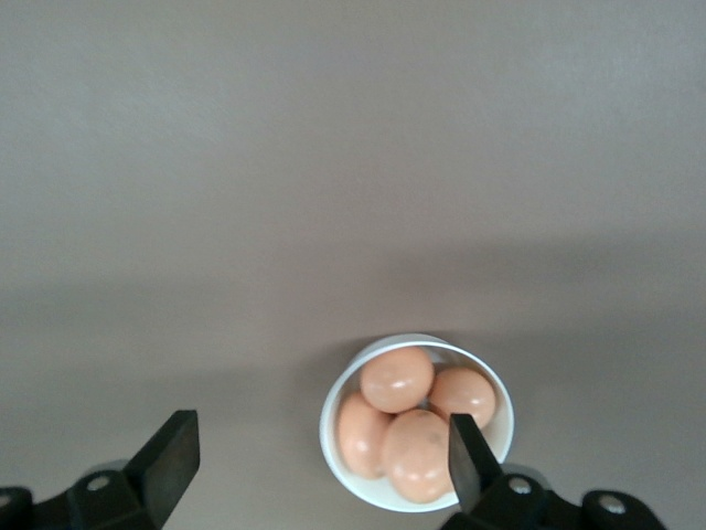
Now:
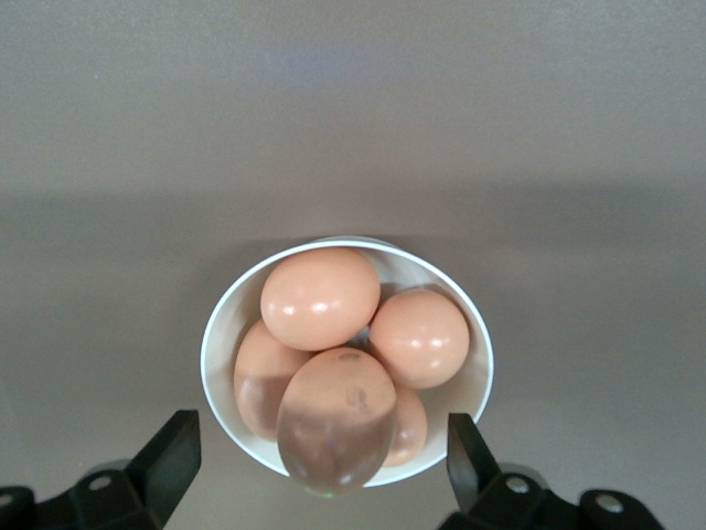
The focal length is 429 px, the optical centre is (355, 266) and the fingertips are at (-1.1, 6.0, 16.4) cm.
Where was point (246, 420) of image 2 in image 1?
[349, 463]
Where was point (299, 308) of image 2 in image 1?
[388, 386]
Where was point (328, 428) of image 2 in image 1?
[420, 461]
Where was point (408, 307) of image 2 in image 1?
[454, 380]
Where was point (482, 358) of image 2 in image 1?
[505, 411]
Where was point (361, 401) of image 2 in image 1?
[438, 441]
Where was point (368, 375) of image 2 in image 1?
[438, 426]
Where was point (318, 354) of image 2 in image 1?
[401, 415]
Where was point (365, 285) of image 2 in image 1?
[425, 368]
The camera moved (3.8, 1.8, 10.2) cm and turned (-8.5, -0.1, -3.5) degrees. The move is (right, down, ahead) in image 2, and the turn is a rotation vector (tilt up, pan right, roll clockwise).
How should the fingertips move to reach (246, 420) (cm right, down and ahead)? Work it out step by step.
Same point in image 1: (349, 463)
Lens distortion: small
Corrected for the turn = (349, 463) rotated by (8.5, 0.1, 3.5) degrees = (341, 390)
Shift in x = 341 − 246 = 95 px
Pixels from centre = 341 − 355 = -14 px
Depth = (focal length × move right − pixels from centre × move ahead) ÷ shift = (429 × 3.8 − (-14) × 10.2) ÷ 95 = (1630.2 − (-142.8)) ÷ 95 = 1773 ÷ 95 = 18.7 cm
Right of the camera = (x − centre x) × depth ÷ focal length = (246 − 355) × 18.7 ÷ 429 = -4.8 cm
Down from the camera = (y − centre y) × depth ÷ focal length = (420 − 266) × 18.7 ÷ 429 = 6.7 cm
From the fingertips = (right, down, depth) − fingertips = (-4.8, 6.7, 18.7) − (-1.1, 6.0, 16.4) = (-3.7, 0.7, 2.3) cm
Is that point where the fingertips would close? no
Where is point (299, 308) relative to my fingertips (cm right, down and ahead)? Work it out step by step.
Same point in image 1: (388, 386)
Lens distortion: small
Corrected for the turn = (388, 386) rotated by (8.5, 0.1, 3.5) degrees = (382, 321)
Shift in x = 382 − 299 = 83 px
Pixels from centre = 382 − 355 = 27 px
Depth = (focal length × move right − pixels from centre × move ahead) ÷ shift = (429 × 3.8 − 27 × 10.2) ÷ 83 = (1630.2 − 275.4) ÷ 83 = 1354.8 ÷ 83 = 16.3 cm
Right of the camera = (x − centre x) × depth ÷ focal length = (299 − 355) × 16.3 ÷ 429 = -2.1 cm
Down from the camera = (y − centre y) × depth ÷ focal length = (308 − 266) × 16.3 ÷ 429 = 1.6 cm
From the fingertips = (right, down, depth) − fingertips = (-2.1, 1.6, 16.3) − (-1.1, 6.0, 16.4) = (-1.0, -4.4, -0.1) cm
Is that point where the fingertips would close? no
